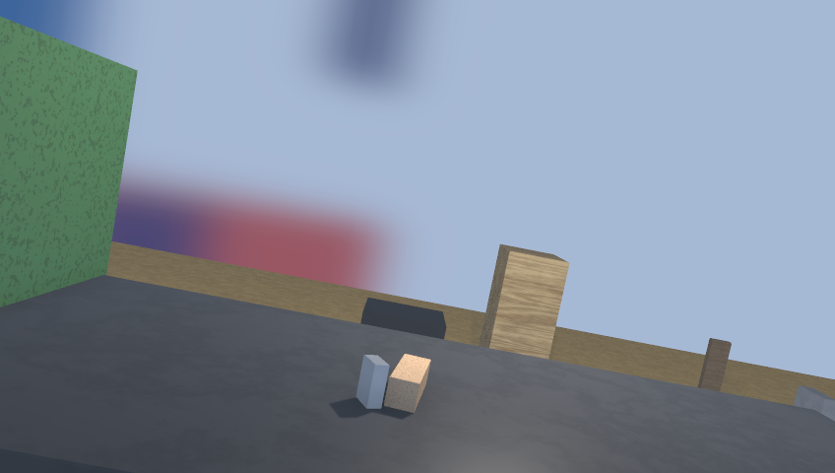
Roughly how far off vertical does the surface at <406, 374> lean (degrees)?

89°.

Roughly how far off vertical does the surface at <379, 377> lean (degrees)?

0°.

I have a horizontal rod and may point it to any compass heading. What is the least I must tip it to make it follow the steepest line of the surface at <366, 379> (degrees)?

89°.

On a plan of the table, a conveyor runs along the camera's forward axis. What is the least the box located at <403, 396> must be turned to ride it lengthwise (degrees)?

7°.

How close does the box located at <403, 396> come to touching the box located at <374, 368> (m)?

0.008 meters.

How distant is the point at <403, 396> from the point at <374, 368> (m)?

0.060 meters.

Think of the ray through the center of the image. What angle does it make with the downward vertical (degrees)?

85°.

